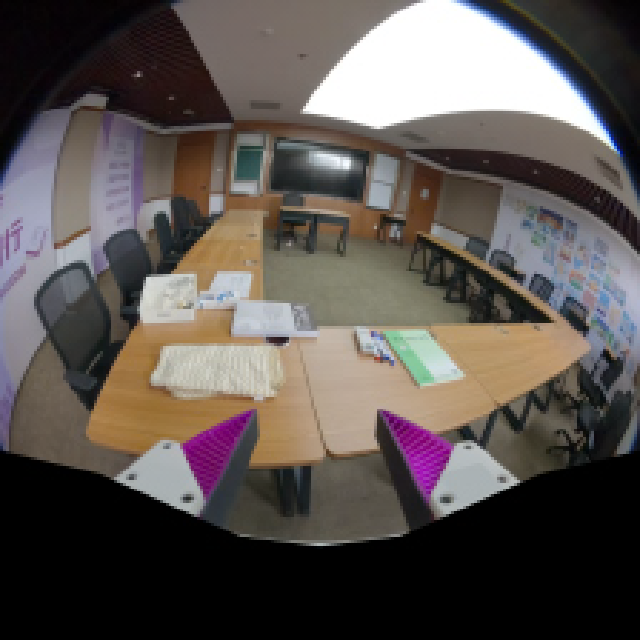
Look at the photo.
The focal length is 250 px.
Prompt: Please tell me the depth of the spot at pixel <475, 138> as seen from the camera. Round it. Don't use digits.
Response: nine feet

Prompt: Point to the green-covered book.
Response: <418, 355>

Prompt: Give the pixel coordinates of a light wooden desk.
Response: <321, 387>

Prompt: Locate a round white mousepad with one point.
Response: not in view

